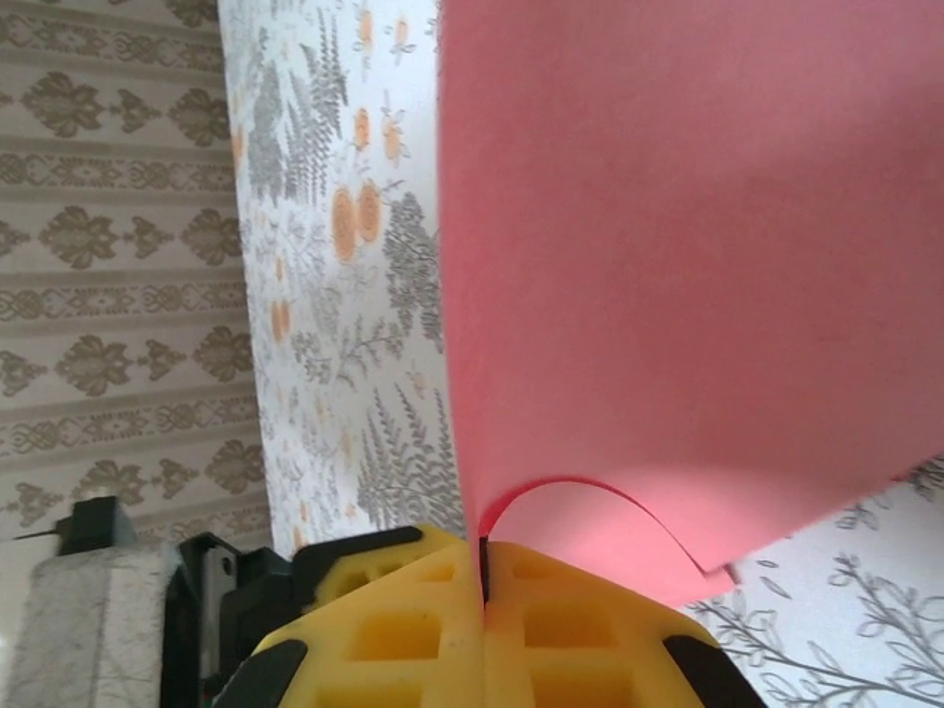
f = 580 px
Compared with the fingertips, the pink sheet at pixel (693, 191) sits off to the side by 4.0 cm to the right.
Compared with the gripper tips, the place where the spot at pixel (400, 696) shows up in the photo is lower.
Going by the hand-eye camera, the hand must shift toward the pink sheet up.
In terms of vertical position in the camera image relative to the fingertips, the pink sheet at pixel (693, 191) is further up.
